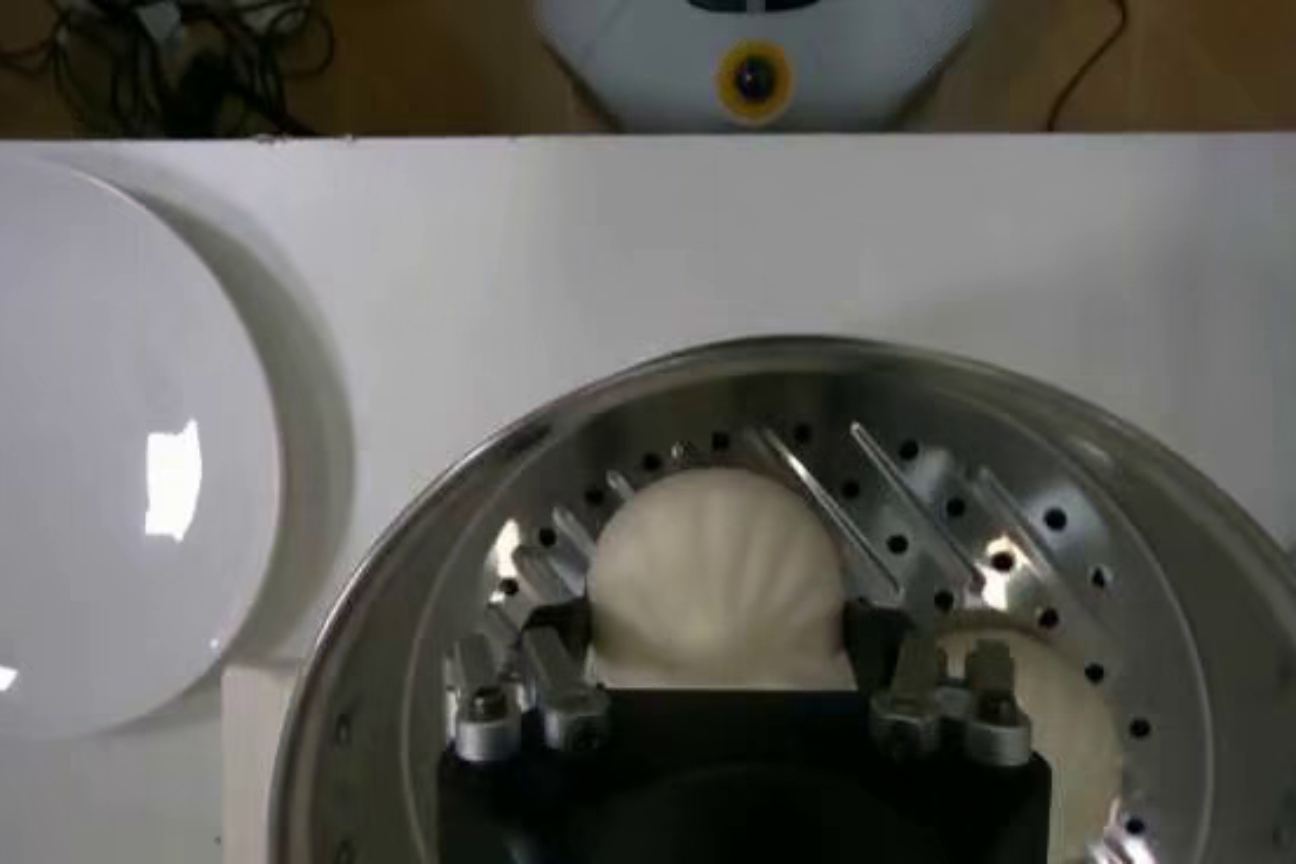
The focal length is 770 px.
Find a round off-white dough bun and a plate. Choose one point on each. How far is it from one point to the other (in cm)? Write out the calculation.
Round off-white dough bun: at (1076, 731), depth: about 22.4 cm
Plate: at (99, 440), depth: about 43.5 cm
Offset in the image plane: about 45.5 cm
Depth offset = 43.5 - 22.4 = 21.1 cm
Total distance = sqrt(offset in the image plane^2 + depth offset^2) = sqrt(45.5^2 + 21.1^2) = 50.2 cm
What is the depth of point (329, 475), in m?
0.43
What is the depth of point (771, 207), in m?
0.40
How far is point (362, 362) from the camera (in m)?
0.42
